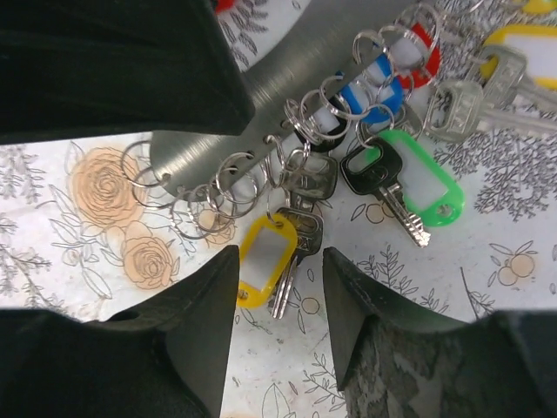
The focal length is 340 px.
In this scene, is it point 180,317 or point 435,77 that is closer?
point 180,317

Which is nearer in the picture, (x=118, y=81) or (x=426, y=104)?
(x=118, y=81)

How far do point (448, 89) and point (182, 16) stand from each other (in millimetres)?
114

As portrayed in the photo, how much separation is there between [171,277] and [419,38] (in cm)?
15.3

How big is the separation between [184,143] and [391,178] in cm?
9.3

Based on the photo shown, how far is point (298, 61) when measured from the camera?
0.147 meters

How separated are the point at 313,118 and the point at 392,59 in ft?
0.133

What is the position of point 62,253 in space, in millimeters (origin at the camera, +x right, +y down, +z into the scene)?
(-111, 21, 171)

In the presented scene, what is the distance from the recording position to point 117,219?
16.5 cm

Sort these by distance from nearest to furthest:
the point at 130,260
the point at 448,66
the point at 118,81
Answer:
1. the point at 118,81
2. the point at 448,66
3. the point at 130,260

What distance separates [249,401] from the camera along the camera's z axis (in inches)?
6.57

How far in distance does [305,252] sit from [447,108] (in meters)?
0.087

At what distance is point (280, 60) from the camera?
0.148m

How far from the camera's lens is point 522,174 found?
14.1 centimetres

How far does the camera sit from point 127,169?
0.532 feet

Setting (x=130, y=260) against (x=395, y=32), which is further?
(x=130, y=260)

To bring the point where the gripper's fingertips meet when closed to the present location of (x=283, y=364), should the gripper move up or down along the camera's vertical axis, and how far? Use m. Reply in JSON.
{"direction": "down", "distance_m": 0.054}

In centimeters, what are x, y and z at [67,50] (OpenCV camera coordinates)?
(-4.4, -3.4, 7.0)

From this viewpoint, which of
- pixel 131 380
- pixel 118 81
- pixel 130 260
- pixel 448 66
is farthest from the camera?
pixel 130 260

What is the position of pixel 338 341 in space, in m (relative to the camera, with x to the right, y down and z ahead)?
(0.018, 0.042, 0.111)

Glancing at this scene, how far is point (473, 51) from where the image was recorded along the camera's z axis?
0.456 ft

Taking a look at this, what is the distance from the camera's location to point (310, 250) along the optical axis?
153mm

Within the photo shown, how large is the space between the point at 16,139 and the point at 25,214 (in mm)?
125

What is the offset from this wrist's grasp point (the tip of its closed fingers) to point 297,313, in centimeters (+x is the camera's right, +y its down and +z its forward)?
(0.8, 2.9, 1.0)

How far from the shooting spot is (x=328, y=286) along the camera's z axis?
0.133m

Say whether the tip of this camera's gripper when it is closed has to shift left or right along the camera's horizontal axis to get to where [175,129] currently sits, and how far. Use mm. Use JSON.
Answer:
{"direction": "left", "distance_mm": 30}

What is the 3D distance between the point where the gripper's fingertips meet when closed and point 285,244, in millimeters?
5
